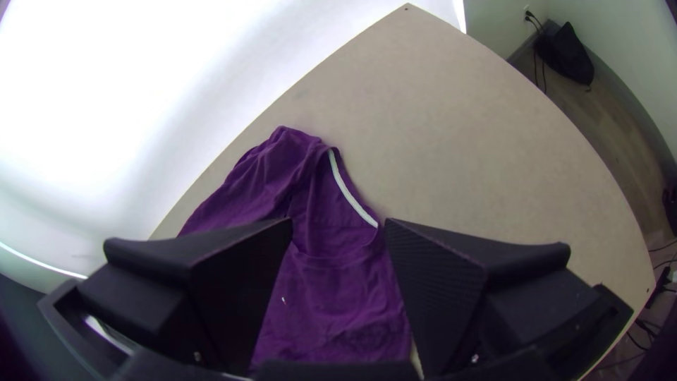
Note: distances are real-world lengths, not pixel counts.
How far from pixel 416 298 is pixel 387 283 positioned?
9.00 inches

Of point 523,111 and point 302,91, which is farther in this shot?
point 302,91

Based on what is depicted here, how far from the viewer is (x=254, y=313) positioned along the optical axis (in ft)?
0.223

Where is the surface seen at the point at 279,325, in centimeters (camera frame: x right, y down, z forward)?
(-9.3, 25.6, 30.7)

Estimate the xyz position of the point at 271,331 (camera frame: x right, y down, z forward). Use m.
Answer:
(-0.109, 0.273, 0.307)

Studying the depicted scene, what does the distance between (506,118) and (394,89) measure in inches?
7.21

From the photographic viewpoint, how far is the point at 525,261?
0.122 ft

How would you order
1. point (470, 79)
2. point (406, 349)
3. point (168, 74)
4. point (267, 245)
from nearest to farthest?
point (267, 245)
point (406, 349)
point (470, 79)
point (168, 74)

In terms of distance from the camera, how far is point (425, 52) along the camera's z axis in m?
0.371

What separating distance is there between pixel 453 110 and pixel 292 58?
1.200ft

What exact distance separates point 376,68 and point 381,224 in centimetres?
26.5

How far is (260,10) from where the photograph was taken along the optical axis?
0.387m

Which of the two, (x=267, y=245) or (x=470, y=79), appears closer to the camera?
(x=267, y=245)

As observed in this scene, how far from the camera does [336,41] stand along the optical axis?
52.4cm

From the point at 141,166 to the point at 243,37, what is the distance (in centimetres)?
41.6

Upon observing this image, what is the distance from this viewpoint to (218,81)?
1.488 ft

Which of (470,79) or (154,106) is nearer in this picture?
(470,79)

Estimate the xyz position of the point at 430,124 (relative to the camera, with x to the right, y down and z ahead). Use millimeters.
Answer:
(131, -53, 328)

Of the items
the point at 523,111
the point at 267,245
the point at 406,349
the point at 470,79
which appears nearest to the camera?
the point at 267,245

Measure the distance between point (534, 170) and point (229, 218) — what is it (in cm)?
50.3

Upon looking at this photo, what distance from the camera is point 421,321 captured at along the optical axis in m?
0.068

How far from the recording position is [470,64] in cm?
32.6

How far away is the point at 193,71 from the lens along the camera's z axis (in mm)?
405
